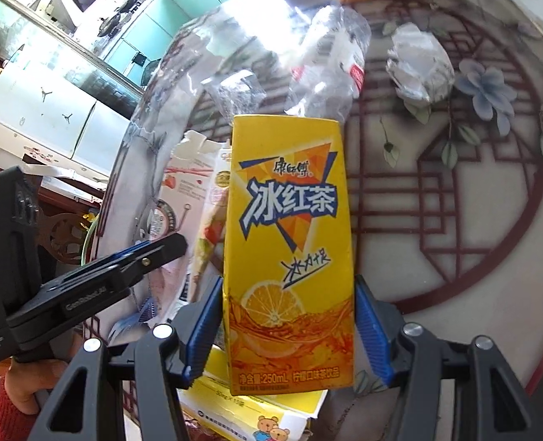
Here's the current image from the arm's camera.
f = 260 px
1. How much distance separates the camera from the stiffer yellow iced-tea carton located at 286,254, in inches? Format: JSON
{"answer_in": 4.0}
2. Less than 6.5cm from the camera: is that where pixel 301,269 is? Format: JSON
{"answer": false}
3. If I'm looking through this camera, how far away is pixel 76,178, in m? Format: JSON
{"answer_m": 0.646}
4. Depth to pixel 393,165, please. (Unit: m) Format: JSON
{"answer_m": 0.183}
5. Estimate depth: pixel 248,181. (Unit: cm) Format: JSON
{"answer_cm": 10.7}
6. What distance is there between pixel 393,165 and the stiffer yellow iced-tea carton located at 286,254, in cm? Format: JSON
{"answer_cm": 13.4}
